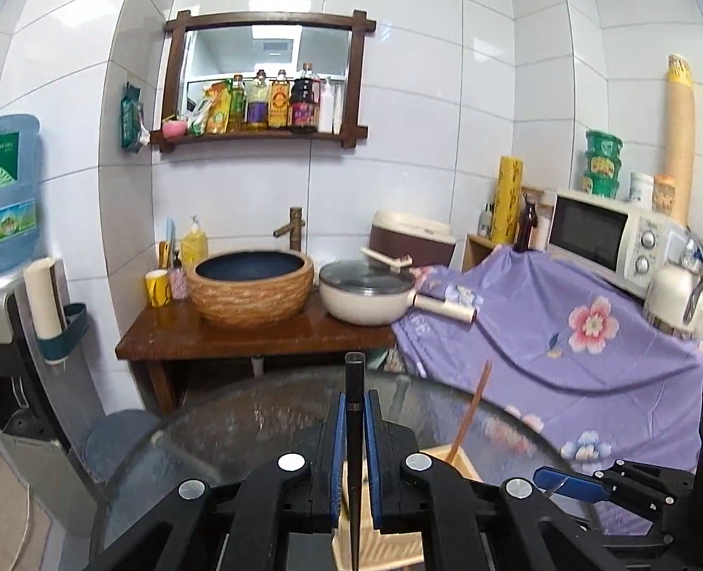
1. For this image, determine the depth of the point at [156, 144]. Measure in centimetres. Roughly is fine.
Approximately 95 cm
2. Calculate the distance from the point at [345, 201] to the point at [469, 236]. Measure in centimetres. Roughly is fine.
Approximately 57 cm
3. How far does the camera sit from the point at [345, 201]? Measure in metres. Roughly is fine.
Approximately 1.21 m
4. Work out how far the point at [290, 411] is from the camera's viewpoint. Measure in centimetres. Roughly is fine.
Approximately 57 cm
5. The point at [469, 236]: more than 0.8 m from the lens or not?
Yes
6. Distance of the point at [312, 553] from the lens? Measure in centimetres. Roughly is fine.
Approximately 30 cm
